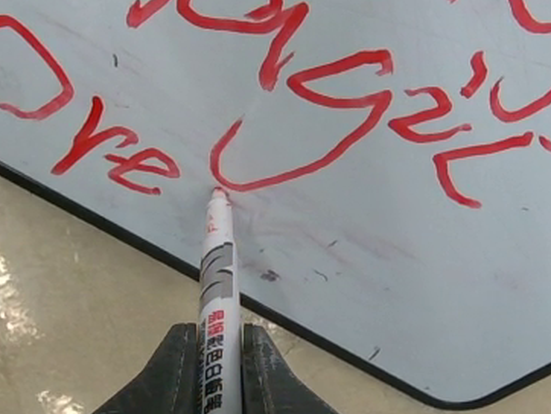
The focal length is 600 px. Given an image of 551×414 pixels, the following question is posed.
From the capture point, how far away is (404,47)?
0.524 ft

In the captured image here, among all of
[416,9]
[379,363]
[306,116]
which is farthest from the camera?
[379,363]

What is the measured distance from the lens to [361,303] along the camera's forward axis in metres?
0.225

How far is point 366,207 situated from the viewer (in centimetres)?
19.5

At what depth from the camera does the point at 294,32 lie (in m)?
0.159

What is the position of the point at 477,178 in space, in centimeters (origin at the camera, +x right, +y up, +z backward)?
(5.9, 0.8, -18.4)

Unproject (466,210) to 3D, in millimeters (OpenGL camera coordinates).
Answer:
(59, -2, -192)

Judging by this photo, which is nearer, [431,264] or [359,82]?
[359,82]

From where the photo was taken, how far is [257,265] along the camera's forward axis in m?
0.216

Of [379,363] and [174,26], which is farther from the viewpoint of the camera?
[379,363]

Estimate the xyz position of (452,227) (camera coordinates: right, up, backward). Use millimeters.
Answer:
(56, -7, -197)

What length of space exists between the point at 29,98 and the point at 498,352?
0.633 ft

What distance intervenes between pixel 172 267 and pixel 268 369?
0.121 metres

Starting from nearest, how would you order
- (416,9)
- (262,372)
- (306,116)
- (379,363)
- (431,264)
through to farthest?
(262,372) < (416,9) < (306,116) < (431,264) < (379,363)

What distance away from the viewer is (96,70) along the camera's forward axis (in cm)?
17.0

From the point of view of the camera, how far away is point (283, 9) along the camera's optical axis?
0.156 m

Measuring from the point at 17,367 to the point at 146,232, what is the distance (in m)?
0.079

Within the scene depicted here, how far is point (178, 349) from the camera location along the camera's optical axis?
11.9 centimetres

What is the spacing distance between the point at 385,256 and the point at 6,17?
0.452ft

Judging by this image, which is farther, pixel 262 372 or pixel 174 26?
pixel 174 26

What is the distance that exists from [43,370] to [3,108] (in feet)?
0.346

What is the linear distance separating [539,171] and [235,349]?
0.108 m

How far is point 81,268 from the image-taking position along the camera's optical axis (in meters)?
0.229
